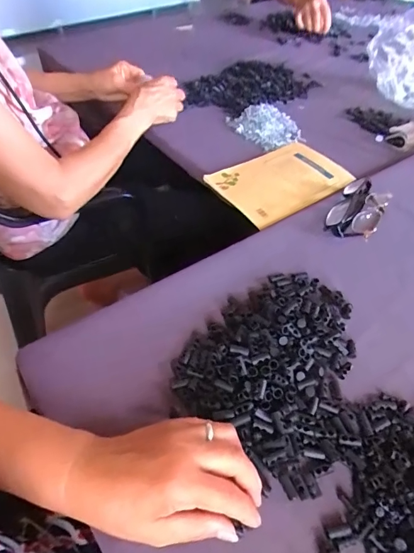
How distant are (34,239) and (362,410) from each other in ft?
1.937

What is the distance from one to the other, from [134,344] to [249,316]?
0.119 meters

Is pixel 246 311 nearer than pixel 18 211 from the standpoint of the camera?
Yes

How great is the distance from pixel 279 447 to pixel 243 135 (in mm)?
592

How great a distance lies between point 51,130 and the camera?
0.723 m

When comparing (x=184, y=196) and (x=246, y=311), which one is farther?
(x=184, y=196)

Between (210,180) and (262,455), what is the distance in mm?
420

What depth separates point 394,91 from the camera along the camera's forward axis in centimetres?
84.3

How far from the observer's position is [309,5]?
1.126m

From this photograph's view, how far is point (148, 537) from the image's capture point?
271mm

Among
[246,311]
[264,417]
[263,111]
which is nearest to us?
[264,417]

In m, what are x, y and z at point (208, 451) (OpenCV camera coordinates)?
(0.001, 0.126, 0.285)

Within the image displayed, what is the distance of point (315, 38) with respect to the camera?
1.162m

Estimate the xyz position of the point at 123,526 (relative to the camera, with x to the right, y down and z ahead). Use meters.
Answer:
(-0.057, 0.170, 0.269)

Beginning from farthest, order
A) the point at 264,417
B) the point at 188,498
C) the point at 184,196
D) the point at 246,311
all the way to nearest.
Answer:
the point at 184,196 → the point at 246,311 → the point at 264,417 → the point at 188,498

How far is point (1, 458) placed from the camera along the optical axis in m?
0.282

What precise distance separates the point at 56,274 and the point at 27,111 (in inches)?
11.79

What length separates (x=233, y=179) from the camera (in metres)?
0.624

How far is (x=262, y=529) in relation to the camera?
11.79 inches

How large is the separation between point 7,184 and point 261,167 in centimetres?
38.5

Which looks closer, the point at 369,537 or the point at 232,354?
the point at 369,537

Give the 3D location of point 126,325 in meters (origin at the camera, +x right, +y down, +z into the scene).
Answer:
(-0.083, 0.051, 0.407)

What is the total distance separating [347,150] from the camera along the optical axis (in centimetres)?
77.3
